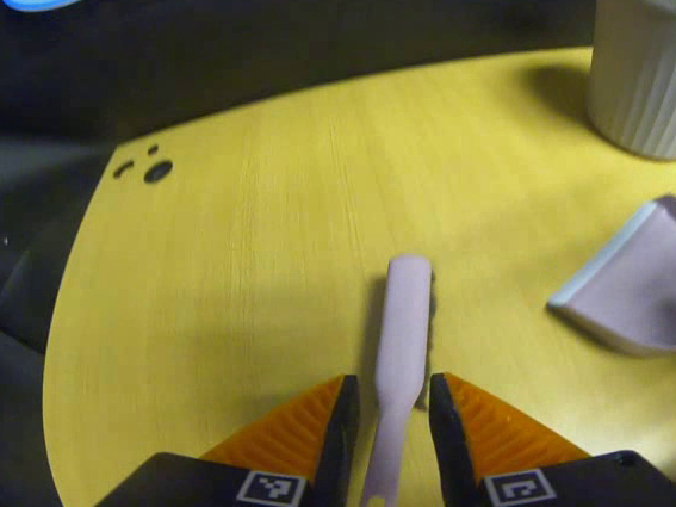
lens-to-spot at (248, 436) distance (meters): 0.10
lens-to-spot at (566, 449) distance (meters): 0.08
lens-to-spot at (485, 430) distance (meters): 0.10
